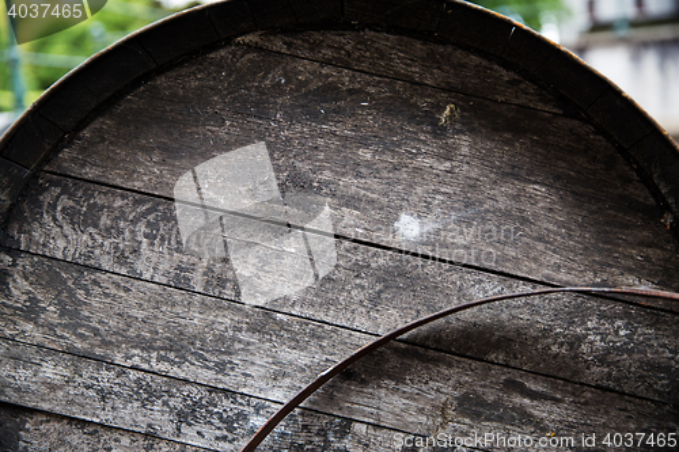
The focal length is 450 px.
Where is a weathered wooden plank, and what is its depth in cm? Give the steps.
Position in the image: (410, 63)
Edges: (242, 38), (562, 106)
Span in the image = √((562 − 242)² + (106 − 38)²) = 327 px
Physical span ≈ 31.0 cm
Distance = focal length × physical span ÷ span in the image = 450 × 31.0 ÷ 327 = 42.7 cm
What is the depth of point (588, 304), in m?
0.43
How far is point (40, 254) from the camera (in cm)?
44.4
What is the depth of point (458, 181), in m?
0.43
